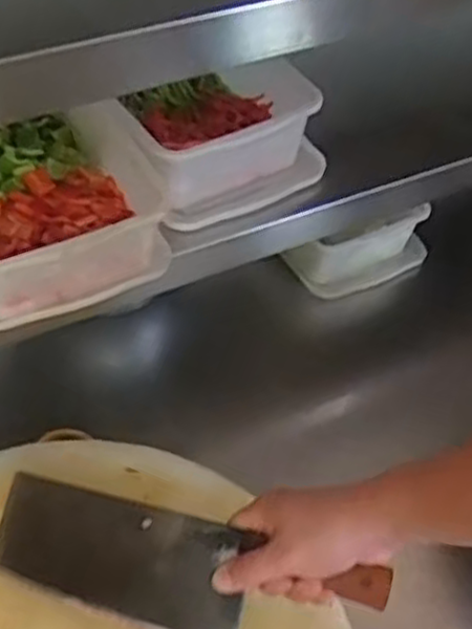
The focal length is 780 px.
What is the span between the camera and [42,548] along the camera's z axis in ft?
2.031

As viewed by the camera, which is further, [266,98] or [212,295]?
[212,295]

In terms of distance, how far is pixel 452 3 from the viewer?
733 mm

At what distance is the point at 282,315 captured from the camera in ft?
3.257

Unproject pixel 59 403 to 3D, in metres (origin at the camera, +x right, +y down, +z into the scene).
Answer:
(-0.206, 0.103, 0.891)

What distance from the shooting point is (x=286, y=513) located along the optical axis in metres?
0.591

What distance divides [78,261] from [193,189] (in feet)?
0.465

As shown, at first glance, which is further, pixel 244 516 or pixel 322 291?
pixel 322 291

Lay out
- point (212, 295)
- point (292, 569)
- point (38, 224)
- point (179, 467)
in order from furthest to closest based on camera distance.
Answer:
point (212, 295), point (179, 467), point (38, 224), point (292, 569)

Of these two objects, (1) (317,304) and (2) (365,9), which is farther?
(1) (317,304)

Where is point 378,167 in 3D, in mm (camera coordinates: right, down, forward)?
(194, -202, 1101)

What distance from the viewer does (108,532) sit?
0.622 m

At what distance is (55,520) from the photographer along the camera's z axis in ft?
2.046

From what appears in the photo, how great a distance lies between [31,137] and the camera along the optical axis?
70.1 cm

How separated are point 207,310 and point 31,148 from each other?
0.348 m

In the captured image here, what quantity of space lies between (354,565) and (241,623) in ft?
0.346

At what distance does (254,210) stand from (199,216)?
52 millimetres

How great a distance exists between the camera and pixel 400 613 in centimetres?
75.1

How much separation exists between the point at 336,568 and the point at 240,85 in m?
0.446

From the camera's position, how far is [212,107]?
762 mm

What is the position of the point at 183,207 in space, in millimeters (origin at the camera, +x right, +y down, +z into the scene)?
(-48, -95, 699)

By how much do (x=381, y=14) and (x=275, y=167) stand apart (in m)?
0.169

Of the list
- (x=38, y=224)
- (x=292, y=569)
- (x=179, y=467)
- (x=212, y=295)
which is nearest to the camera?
(x=292, y=569)
